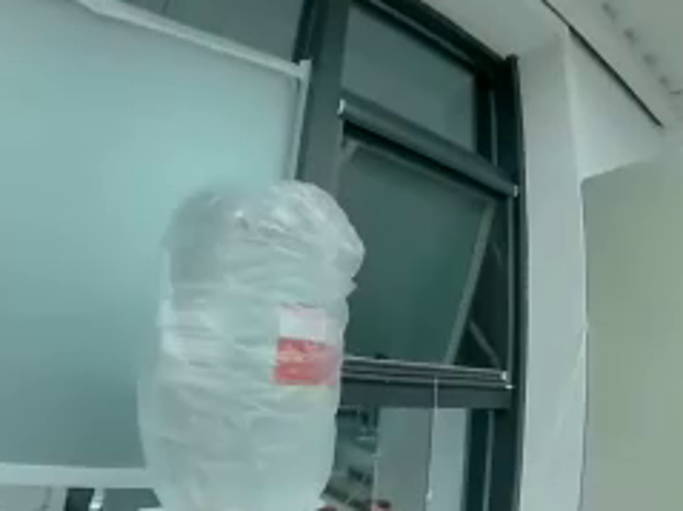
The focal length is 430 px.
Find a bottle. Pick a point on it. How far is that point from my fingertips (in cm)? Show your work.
Where the fingertips would meet: at (394, 504), depth ~ 11.0 cm
Bottle: at (252, 358), depth ~ 48.7 cm
Ahead = object depth - fingertip depth = 48.7 - 11.0 = 37.7 cm
Right of the fingertips ~ -13.6 cm
Down from the fingertips ~ 0.8 cm
Total distance = sqrt(ahead**2 + right**2 + down**2) = sqrt(37.7**2 + (-13.6)**2 + 0.8**2) = 40.1 cm
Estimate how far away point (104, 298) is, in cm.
91.9
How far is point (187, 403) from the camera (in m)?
0.470
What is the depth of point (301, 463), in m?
0.510
